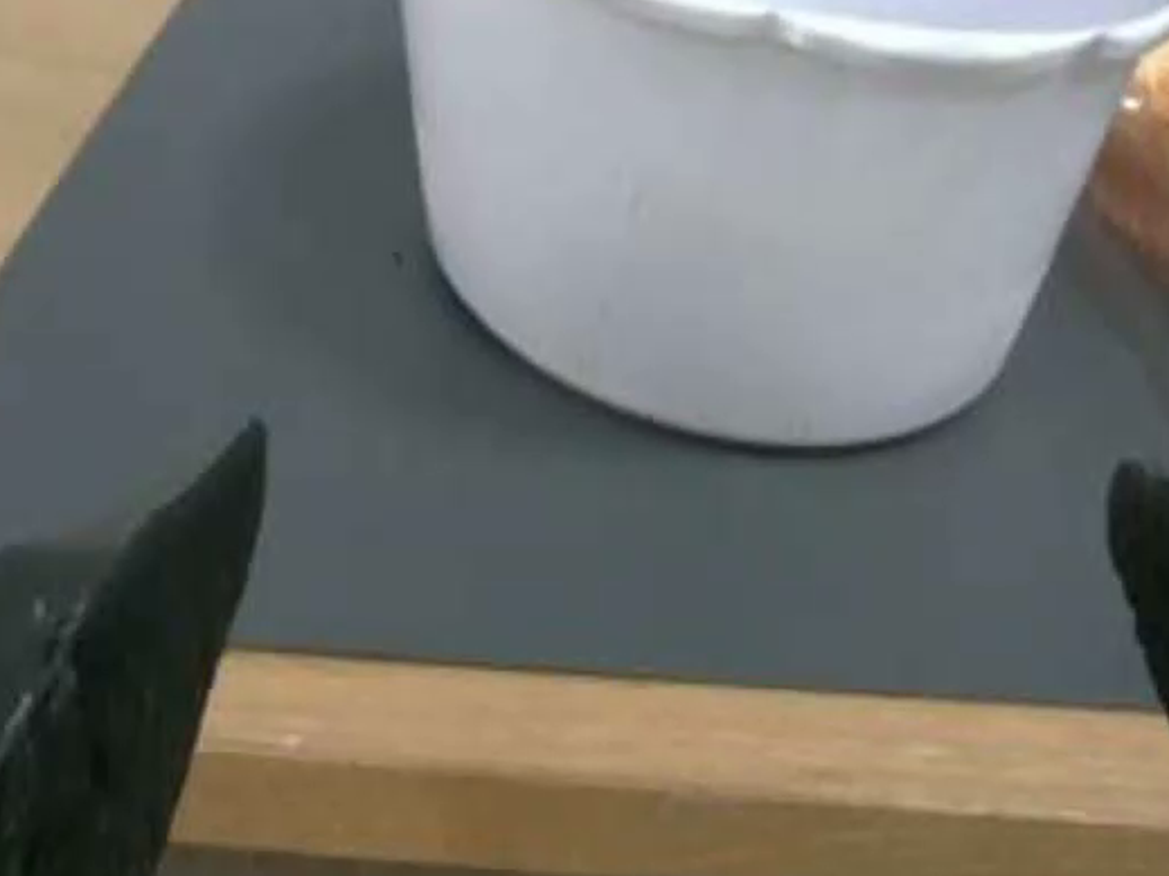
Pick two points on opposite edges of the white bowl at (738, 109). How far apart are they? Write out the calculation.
True span: about 17.2 cm
Edges: (405, 26), (1074, 193)
Span in the image = sqrt((1074 - 405)^2 + (193 - 26)^2) = 690 px
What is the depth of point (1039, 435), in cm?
30.9
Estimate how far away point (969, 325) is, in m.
0.282
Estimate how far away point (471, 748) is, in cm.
21.5
